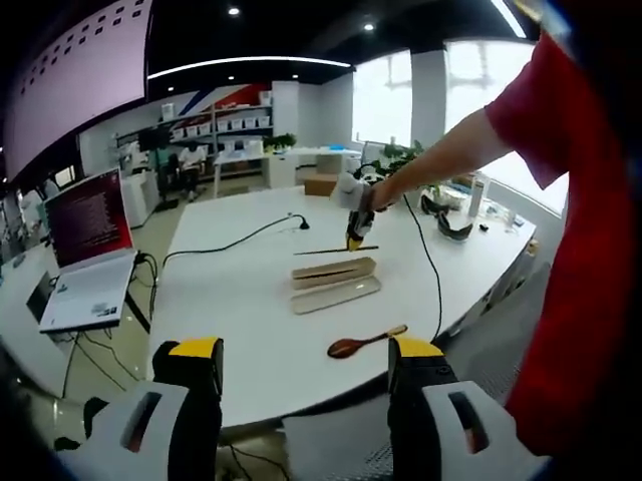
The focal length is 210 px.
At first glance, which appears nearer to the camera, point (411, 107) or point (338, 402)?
point (338, 402)

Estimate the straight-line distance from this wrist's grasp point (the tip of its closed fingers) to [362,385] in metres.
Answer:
0.28

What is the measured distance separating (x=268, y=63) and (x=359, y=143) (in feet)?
10.96

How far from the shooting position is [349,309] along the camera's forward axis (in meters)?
0.47

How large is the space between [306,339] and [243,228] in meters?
0.56

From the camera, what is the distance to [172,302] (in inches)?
17.88

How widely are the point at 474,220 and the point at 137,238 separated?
3.97 meters

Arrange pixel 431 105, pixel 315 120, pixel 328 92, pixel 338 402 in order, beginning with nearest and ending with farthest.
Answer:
pixel 338 402, pixel 431 105, pixel 328 92, pixel 315 120

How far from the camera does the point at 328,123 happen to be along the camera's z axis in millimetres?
5350

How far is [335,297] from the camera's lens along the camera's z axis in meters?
0.50

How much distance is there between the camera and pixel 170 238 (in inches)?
96.21

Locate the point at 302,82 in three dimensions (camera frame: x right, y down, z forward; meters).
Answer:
(-0.382, -4.757, 4.997)

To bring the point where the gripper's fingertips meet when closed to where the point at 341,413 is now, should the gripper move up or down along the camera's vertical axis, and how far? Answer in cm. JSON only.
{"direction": "down", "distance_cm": 23.5}

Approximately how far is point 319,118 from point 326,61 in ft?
7.35

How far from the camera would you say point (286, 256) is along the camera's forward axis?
0.66 m

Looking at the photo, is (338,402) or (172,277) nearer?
(338,402)

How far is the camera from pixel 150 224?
2877mm

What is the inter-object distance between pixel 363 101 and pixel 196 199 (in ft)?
13.43

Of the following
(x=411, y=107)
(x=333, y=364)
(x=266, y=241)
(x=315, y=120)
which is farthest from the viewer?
(x=315, y=120)

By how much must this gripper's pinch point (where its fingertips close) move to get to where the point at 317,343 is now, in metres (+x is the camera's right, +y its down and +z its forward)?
(0.007, 0.149, 0.262)

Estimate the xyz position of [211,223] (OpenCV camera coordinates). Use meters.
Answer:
(-0.467, -0.082, 0.870)

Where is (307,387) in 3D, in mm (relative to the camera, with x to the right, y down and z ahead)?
(-13, 249, 302)

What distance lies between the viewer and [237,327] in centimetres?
41.4

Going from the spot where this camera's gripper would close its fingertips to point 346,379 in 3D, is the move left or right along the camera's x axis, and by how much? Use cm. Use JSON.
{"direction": "right", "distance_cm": 5.8}

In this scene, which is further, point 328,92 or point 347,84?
point 328,92

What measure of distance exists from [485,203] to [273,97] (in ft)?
19.34

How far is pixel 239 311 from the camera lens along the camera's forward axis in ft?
1.49
